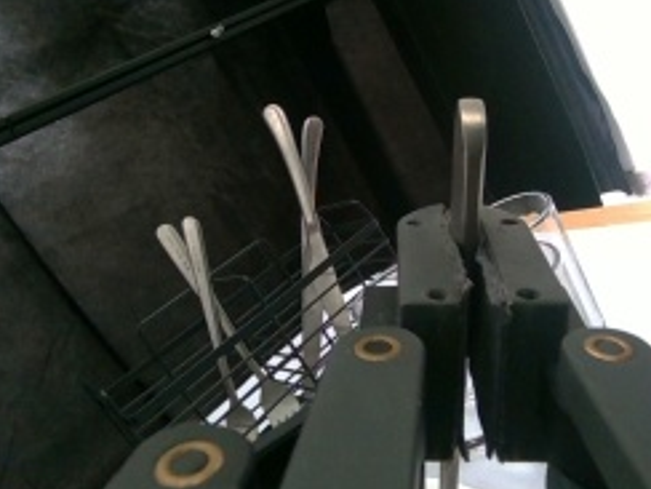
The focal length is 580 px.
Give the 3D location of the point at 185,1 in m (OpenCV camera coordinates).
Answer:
(-0.304, -0.536, 1.306)

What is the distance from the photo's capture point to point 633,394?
0.060 metres

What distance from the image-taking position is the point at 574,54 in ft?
5.912

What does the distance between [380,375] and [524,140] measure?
1548 millimetres

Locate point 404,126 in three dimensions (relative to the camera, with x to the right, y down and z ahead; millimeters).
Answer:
(226, -334, 1621)

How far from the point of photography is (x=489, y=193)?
5.416 ft

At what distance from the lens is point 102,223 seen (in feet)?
4.065

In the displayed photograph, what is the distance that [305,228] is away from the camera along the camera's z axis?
0.456 meters

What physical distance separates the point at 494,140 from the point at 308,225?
48.26 inches

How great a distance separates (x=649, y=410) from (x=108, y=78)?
4.075ft

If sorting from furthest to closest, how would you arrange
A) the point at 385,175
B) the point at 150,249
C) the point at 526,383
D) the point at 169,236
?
the point at 385,175, the point at 150,249, the point at 169,236, the point at 526,383

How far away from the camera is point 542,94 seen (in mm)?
1395

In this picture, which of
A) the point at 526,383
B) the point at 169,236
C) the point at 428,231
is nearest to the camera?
the point at 526,383

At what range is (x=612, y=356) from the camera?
67 mm

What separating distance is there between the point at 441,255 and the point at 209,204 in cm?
126.8

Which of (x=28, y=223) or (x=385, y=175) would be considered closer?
(x=28, y=223)

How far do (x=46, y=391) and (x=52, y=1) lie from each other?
0.747 metres

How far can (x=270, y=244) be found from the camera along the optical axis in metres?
1.399

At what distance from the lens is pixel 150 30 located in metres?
1.271

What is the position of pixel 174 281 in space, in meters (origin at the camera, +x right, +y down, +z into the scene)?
(-0.316, 0.078, 1.303)

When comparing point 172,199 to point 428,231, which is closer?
point 428,231

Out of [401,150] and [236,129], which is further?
[401,150]

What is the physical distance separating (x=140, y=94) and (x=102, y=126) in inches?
3.91
